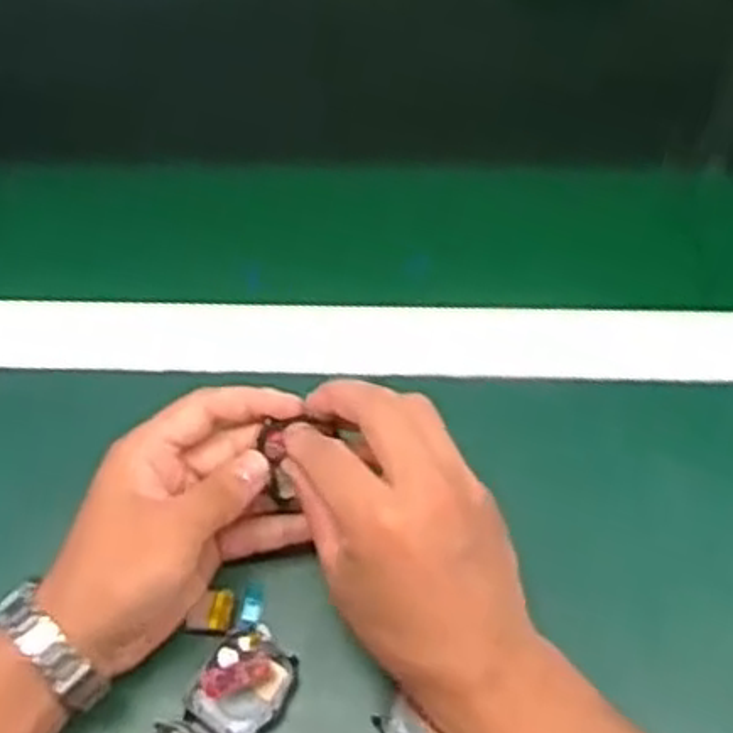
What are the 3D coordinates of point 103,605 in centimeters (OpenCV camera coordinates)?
(-10.5, 9.5, 42.7)

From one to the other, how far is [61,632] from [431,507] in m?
0.158

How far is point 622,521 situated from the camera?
0.549 meters

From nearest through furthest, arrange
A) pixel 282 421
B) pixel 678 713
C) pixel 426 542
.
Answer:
pixel 426 542
pixel 282 421
pixel 678 713

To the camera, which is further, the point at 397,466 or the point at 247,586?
the point at 247,586

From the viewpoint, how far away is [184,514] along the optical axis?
17.58 inches

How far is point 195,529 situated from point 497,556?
0.126m

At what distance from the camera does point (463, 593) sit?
1.324ft

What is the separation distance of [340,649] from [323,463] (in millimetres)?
101

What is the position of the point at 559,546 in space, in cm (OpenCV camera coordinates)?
(9.9, 9.2, 55.0)

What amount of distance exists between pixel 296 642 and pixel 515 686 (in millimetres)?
113

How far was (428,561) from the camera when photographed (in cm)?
40.0

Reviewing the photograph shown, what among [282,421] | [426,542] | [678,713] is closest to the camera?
[426,542]

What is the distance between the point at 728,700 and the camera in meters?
0.512

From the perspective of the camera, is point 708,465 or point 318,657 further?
point 708,465

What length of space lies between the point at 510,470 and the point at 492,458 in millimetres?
11

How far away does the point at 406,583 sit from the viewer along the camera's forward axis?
1.317 ft

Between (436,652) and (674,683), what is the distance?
175 millimetres

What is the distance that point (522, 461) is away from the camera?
559mm

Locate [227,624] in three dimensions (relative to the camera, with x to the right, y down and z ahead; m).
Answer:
(-0.063, 0.115, 0.480)

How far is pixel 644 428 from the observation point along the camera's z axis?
55.3 centimetres

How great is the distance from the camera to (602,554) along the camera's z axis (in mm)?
547

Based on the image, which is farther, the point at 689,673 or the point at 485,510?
the point at 689,673
